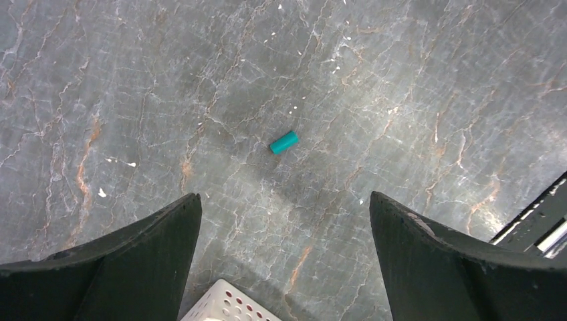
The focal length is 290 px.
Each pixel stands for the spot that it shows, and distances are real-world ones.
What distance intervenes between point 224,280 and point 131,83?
239mm

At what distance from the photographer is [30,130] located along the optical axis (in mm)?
294

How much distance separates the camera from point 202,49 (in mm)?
291

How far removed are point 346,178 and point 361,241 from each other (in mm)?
82

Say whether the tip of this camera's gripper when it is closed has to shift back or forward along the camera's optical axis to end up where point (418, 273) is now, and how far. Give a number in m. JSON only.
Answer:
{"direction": "back", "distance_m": 0.057}

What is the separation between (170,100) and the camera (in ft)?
0.980

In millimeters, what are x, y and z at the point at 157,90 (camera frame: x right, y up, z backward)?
(-134, 73, -296)

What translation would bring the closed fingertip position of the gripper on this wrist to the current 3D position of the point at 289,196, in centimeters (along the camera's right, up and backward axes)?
(0.4, -2.1, -17.9)

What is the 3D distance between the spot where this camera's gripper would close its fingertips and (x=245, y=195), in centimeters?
18.2

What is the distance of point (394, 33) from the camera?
301 millimetres

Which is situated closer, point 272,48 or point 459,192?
point 272,48

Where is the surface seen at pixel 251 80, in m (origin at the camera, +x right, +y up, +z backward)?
(-0.038, 0.084, -0.300)

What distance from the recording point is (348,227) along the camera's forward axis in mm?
341

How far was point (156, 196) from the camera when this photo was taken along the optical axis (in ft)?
1.041

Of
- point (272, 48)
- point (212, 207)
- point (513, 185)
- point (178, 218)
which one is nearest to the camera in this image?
point (178, 218)

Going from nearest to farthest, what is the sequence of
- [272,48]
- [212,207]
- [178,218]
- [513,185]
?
[178,218], [272,48], [212,207], [513,185]

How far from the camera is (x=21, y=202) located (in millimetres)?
308

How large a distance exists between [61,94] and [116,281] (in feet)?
0.986

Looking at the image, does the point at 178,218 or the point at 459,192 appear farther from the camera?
the point at 459,192

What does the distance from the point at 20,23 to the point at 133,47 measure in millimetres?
104

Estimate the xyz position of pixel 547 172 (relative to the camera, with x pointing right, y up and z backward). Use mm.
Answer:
(313, -13, -345)

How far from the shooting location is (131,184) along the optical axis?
12.32 inches

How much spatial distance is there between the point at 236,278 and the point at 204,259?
0.146ft

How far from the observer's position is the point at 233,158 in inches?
12.40

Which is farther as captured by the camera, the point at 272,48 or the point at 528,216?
the point at 528,216

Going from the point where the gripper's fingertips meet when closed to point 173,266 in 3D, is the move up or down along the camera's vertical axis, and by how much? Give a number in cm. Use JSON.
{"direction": "down", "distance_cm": 2.2}

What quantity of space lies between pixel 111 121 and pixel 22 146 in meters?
0.096
